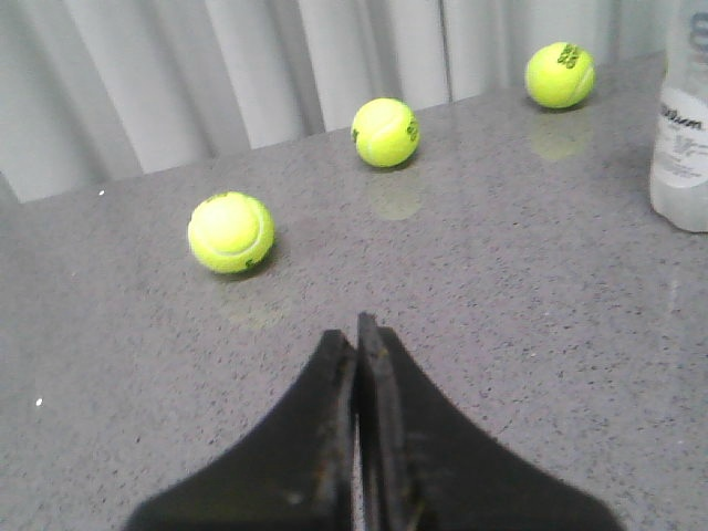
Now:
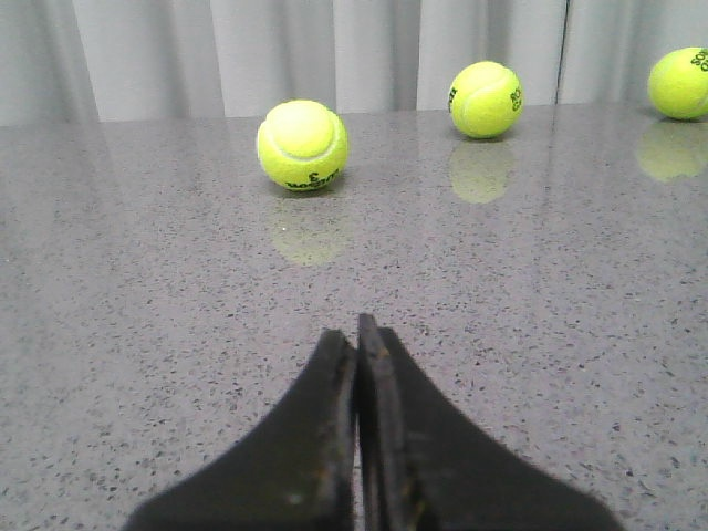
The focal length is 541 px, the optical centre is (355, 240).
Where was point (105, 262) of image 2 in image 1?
[86, 403]
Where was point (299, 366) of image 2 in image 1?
hidden
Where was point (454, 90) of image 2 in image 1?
[355, 131]
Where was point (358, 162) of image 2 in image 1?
[285, 219]
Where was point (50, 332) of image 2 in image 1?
[65, 497]
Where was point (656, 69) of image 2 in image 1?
[529, 67]
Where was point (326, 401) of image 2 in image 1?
on the gripper
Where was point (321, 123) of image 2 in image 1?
[244, 217]
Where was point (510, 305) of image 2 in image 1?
hidden
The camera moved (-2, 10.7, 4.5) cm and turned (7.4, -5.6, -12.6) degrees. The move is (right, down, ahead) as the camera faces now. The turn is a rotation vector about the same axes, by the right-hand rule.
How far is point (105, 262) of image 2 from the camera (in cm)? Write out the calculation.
Match in image 1: (86, 403)
Lens distortion: small
Corrected for the turn = (86, 403) rotated by (-7.4, 5.6, 12.6) degrees = (104, 415)
Parallax in y = 415 - 262 = 153 px
Pixels from centre = 415 - 240 = 175 px
Depth = (focal length × move down - pixels from centre × move ahead) / parallax = (541 × 10.7 - 175 × 4.5) / 153 = (5788.7 - 787.5) / 153 = 5001.2 / 153 = 32.7 cm
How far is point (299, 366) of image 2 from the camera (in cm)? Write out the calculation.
Match in image 1: hidden, so can't triangulate
Depth ≈ 23.0 cm
